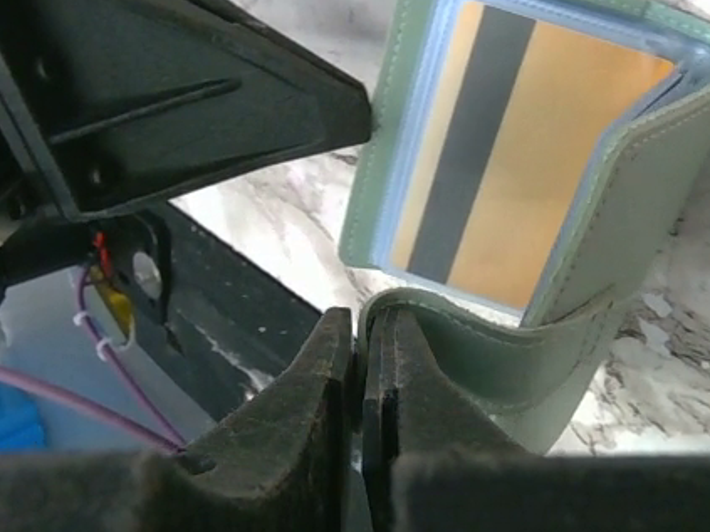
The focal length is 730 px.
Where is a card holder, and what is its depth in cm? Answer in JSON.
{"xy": [584, 259], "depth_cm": 13.9}
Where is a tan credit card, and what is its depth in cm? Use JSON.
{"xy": [539, 83], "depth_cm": 17.7}
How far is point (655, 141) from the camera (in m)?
0.139
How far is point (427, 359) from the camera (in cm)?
11.0
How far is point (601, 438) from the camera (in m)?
0.233
